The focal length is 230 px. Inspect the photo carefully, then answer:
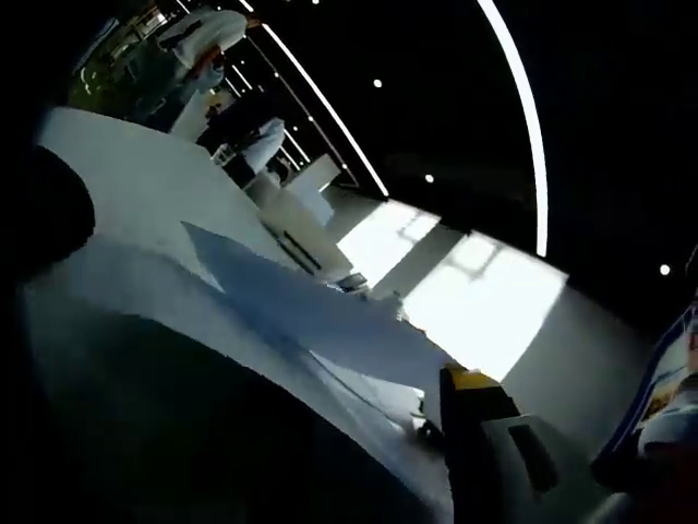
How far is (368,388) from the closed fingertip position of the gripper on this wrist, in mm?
243

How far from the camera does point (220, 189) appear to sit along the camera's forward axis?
0.511 m

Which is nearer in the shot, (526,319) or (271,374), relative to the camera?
(271,374)

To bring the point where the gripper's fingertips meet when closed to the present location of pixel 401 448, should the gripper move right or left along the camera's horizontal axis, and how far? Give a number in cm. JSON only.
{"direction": "right", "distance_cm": 4.2}

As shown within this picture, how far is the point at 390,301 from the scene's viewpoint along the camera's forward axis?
267.8 centimetres

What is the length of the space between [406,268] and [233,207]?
123.50 inches

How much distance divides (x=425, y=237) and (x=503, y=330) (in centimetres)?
198.2

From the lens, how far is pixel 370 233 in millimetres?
4585

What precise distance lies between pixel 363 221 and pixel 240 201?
4374mm

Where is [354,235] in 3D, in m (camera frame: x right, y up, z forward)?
(-0.303, 0.580, 4.785)

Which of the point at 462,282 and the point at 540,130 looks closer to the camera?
the point at 540,130

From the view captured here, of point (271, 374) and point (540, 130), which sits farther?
point (540, 130)

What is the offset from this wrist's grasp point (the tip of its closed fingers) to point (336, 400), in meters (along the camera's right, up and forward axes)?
(-0.033, -0.097, 0.091)

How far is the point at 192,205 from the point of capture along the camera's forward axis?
262mm

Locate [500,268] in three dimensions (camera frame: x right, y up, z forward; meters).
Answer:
(1.727, -0.065, 2.704)

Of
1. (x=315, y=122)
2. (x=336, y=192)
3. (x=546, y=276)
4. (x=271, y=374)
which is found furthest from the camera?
(x=336, y=192)

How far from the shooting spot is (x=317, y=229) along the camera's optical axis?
845 mm

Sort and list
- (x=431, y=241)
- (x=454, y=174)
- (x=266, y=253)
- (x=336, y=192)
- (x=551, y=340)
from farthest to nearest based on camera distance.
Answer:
1. (x=336, y=192)
2. (x=431, y=241)
3. (x=454, y=174)
4. (x=551, y=340)
5. (x=266, y=253)

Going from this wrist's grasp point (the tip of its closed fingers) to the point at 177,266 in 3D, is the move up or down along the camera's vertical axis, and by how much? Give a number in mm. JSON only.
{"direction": "up", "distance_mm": 47}

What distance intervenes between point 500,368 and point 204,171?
2730 millimetres

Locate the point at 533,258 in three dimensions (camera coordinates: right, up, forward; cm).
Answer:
(218.1, 6.5, 249.3)

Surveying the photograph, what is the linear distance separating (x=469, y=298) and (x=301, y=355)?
2821mm

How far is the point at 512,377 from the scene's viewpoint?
1834 millimetres

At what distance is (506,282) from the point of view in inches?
99.78

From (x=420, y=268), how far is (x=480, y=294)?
1018 millimetres

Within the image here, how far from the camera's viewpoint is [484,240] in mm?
3095

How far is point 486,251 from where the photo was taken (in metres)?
2.966
